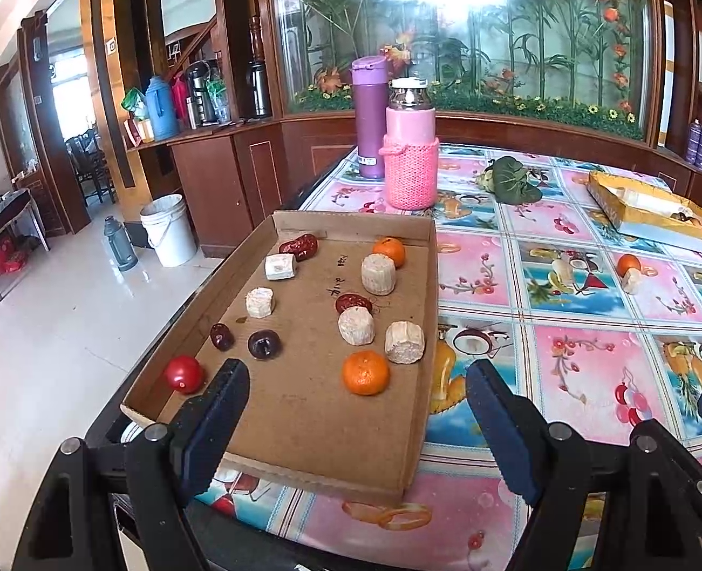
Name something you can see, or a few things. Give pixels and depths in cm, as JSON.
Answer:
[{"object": "red tomato", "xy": [184, 374], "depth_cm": 23.1}, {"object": "purple flask", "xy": [370, 116], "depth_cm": 52.1}, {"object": "dark plum", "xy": [264, 344], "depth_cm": 25.9}, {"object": "brown cardboard tray", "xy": [305, 428], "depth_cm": 21.6}, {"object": "pink knitted flask", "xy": [409, 152], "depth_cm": 40.9}]

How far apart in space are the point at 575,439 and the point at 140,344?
1.670 metres

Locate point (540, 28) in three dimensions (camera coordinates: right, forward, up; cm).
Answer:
(80.9, 91.8, 108.9)

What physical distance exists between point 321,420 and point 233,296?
0.174 metres

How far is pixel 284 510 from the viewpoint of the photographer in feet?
0.558

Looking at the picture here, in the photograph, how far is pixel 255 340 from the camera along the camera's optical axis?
0.850 feet

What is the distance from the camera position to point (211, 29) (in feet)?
4.373

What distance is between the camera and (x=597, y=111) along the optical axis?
3.395 ft

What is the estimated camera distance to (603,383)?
209 millimetres

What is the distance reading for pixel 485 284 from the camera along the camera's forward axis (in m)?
0.327

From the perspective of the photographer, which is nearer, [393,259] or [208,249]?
[393,259]

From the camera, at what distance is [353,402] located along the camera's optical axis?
0.231m

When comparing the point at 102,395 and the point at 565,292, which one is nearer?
the point at 565,292

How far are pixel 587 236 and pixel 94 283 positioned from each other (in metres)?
2.531

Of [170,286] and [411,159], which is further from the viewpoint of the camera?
[170,286]

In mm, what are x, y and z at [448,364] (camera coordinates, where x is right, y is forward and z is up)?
(78, 254, -64)

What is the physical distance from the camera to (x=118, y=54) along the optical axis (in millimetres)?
1224

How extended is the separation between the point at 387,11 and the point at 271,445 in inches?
60.89
